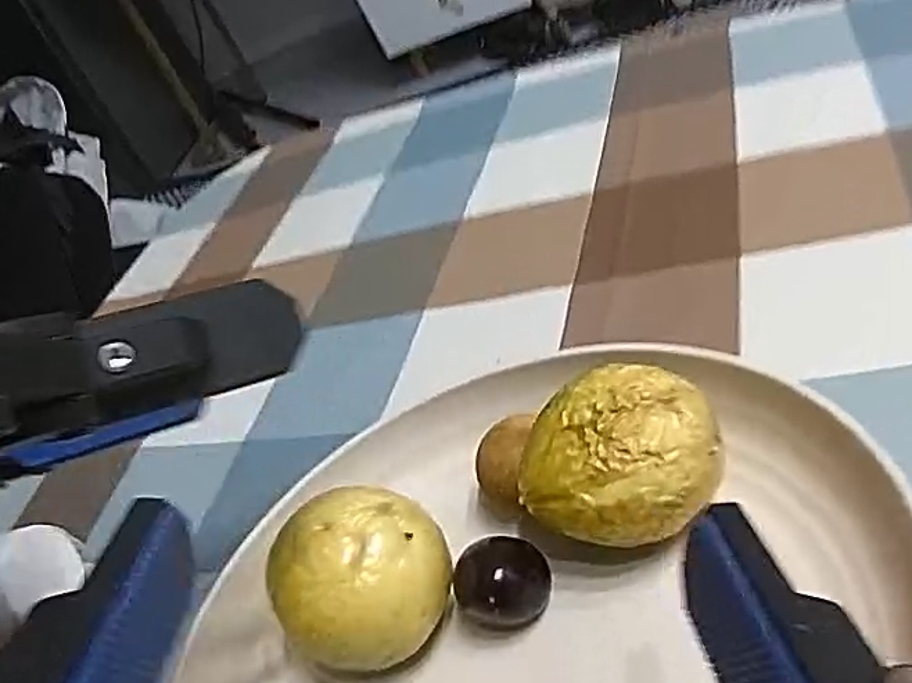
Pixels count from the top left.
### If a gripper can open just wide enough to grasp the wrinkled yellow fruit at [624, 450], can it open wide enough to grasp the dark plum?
Yes.

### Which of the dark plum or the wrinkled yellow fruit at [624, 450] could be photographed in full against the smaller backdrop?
The dark plum.

